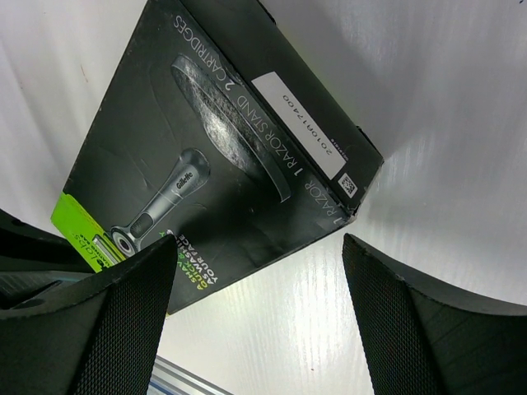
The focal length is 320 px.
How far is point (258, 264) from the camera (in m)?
0.129
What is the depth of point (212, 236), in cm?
13.4
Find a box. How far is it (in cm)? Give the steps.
Pixel: (218, 147)
Endpoints: (118, 65), (274, 261)
Size in pixels = sqrt((274 - 118)^2 + (261 - 65)^2) = 251 px
True size ≈ 9.3 cm
Distance = focal length * true size / size in pixels = 320 * 9.3 / 251 = 11.9 cm
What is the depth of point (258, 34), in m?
0.113
